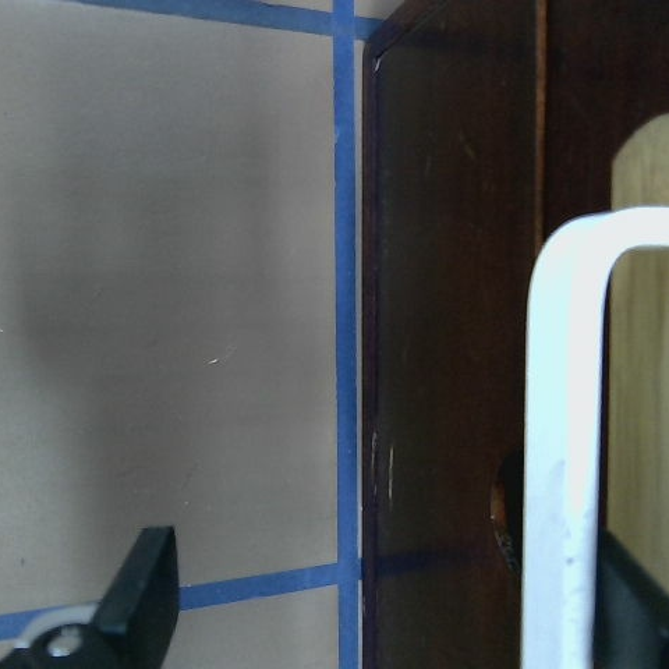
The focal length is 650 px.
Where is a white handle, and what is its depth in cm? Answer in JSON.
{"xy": [572, 272], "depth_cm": 12.3}
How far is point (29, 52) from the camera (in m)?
0.24
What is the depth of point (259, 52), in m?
0.27
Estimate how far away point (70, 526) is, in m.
0.25
